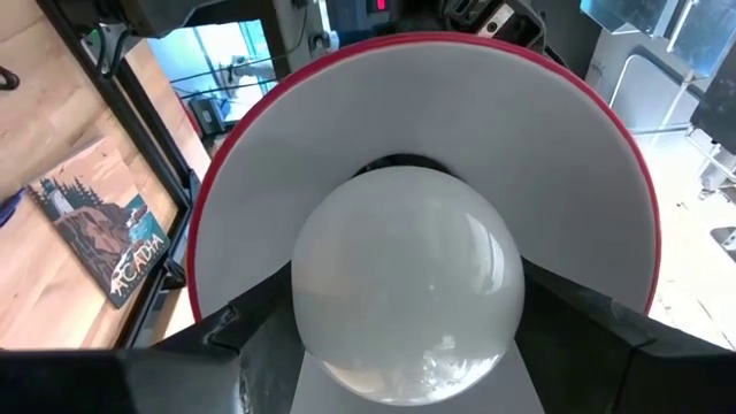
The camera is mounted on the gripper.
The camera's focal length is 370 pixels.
What's the fingertip-to-target distance if the target is the white lightbulb at (403, 246) in cm? -> 3.4 cm
